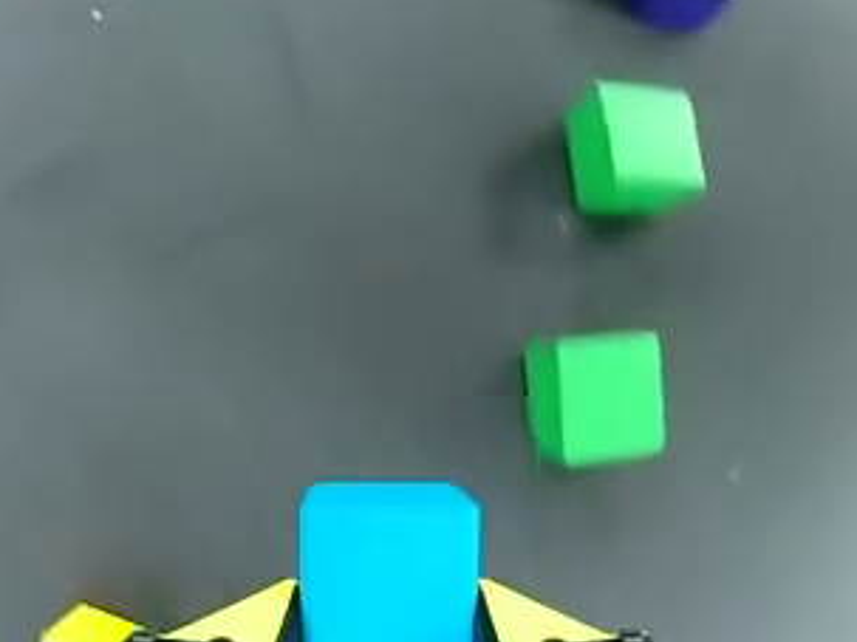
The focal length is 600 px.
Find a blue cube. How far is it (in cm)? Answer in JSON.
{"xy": [386, 572], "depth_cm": 9.6}
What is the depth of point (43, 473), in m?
0.167
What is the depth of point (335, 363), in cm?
17.2
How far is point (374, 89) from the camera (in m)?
0.173
